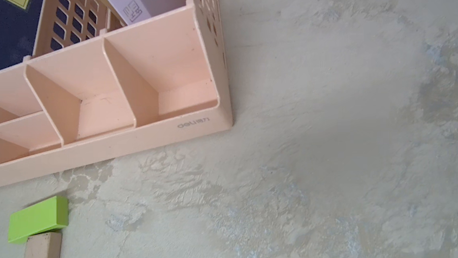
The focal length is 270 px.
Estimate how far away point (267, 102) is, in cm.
28.0
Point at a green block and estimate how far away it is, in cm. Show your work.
Pixel: (44, 217)
Edge pixels: (8, 231), (67, 208)
Size in pixels = √((67 − 8)² + (231 − 208)²) = 63 px
Actual size ≈ 6.6 cm
Distance from the camera = focal length × actual size / size in pixels = 270 × 6.6 / 63 = 28.3 cm
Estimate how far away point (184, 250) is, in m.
0.252
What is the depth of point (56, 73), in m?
0.257
